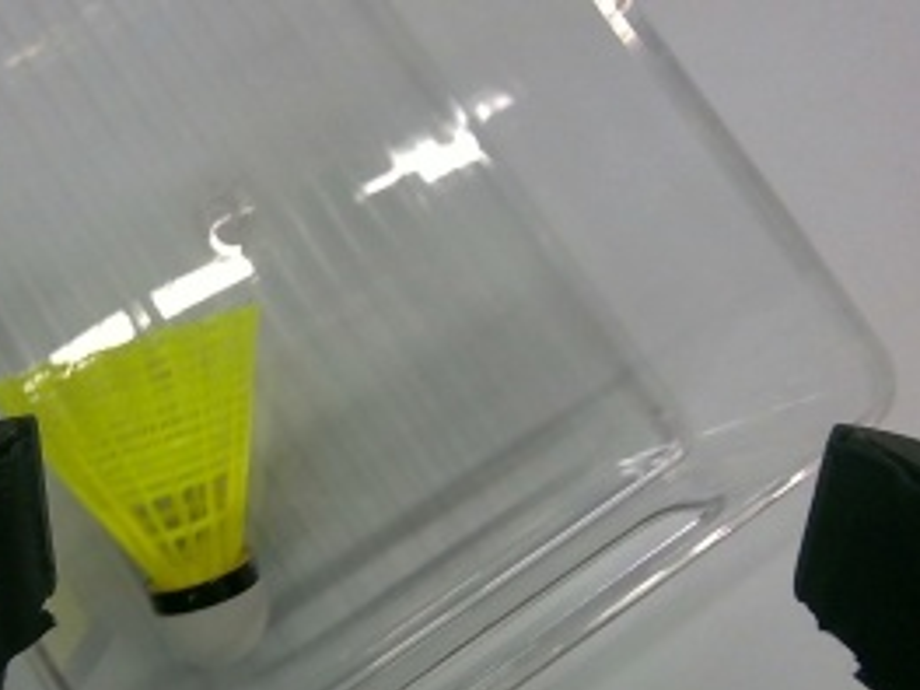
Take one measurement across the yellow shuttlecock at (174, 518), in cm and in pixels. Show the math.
True span ≈ 8.1 cm
Edge pixels: (120, 347), (219, 661)
Apparent span = √((219 − 120)² + (661 − 347)²) = 329 px
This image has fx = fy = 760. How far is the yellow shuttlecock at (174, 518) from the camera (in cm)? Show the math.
Depth = focal length × true span / apparent span = 760 × 8.1 / 329 = 18.7 cm
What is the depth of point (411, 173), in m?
0.220
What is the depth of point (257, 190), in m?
0.217
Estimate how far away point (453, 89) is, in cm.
22.4
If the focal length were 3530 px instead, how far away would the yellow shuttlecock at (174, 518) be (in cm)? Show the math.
Depth = focal length × true span / apparent span = 3530 × 8.1 / 329 = 86.9 cm
